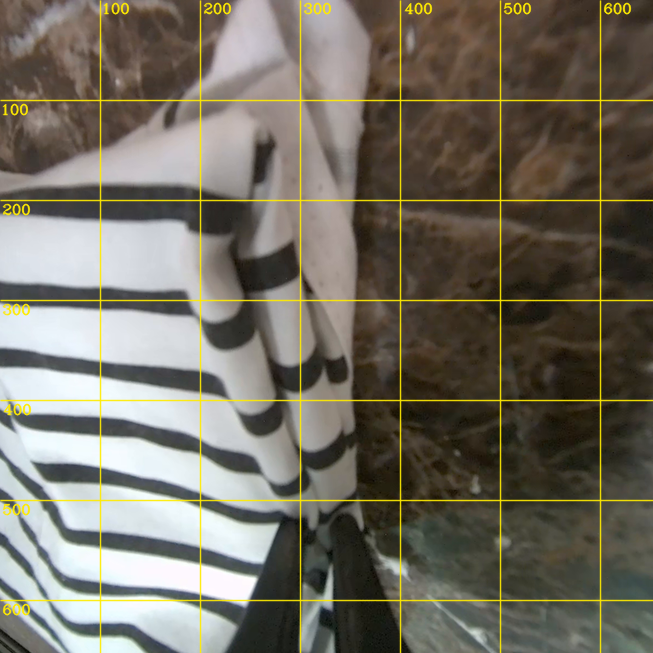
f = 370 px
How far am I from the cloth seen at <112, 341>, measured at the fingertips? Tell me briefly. From the end effector fingertips to the cloth seen at <112, 341> it is 68 millimeters.
